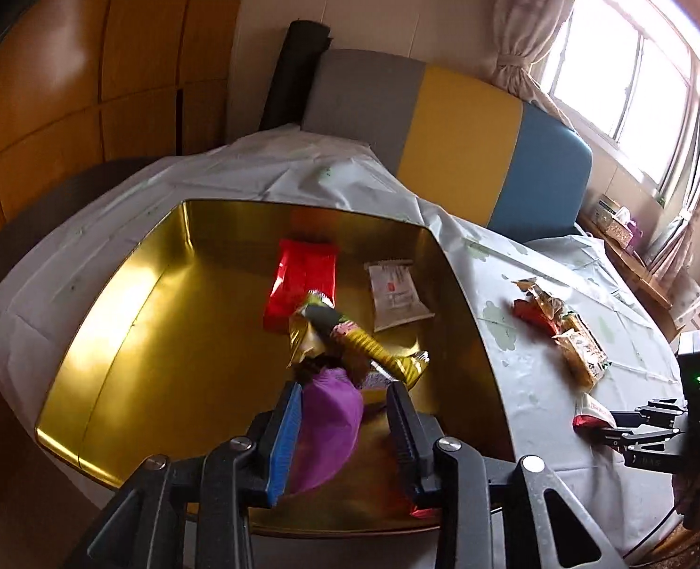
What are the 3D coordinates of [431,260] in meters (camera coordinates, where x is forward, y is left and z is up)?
(0.290, -0.083, 0.025)

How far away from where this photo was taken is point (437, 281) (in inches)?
10.59

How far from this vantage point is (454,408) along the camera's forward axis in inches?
7.55

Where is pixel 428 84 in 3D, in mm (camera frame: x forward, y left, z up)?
(795, -270, 692)

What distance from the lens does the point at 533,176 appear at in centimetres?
84.6

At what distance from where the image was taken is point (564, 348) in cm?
27.3

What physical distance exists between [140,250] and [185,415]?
0.471 feet

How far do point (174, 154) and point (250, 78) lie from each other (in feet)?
1.73

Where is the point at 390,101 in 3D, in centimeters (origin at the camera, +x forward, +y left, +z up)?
(84.0, -13.8, 62.6)

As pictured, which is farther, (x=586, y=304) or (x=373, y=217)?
(x=586, y=304)

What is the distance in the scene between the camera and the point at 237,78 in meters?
1.05

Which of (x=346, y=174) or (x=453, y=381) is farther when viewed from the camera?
(x=346, y=174)

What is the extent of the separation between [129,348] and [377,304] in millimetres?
210

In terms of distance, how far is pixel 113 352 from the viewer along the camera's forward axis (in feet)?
0.54

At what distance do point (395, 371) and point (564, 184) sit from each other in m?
1.11

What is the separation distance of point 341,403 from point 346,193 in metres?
0.39

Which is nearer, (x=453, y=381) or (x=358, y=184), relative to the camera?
(x=453, y=381)

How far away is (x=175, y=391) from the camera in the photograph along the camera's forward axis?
6.45 inches

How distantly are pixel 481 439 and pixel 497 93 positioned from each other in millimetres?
1080

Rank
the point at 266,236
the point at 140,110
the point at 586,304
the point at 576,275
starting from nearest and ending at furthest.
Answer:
the point at 266,236 → the point at 586,304 → the point at 576,275 → the point at 140,110

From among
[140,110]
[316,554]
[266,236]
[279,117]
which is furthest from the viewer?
[279,117]

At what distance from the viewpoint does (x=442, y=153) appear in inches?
34.83

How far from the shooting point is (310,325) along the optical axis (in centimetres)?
18.0
